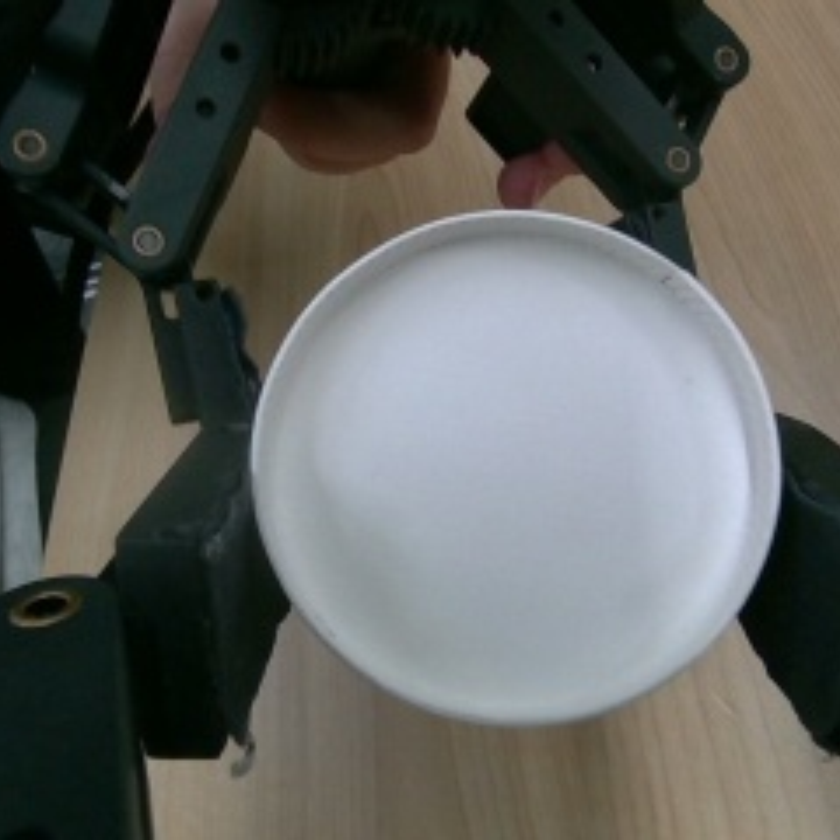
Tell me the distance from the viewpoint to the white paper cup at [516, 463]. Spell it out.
Eight centimetres.

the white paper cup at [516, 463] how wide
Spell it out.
Five centimetres.

